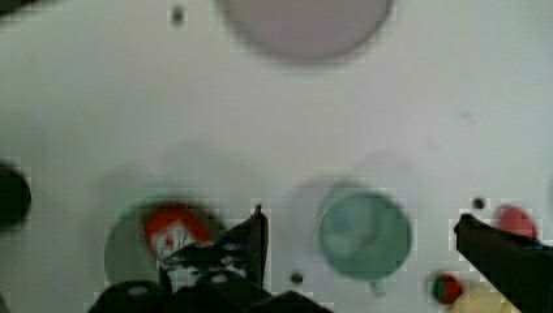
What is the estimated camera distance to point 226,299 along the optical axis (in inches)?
3.66

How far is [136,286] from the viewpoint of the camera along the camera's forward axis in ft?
0.32

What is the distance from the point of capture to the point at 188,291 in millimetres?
105

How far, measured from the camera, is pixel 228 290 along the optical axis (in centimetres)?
9.7

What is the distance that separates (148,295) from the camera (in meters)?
0.09

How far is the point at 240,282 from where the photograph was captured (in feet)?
0.33
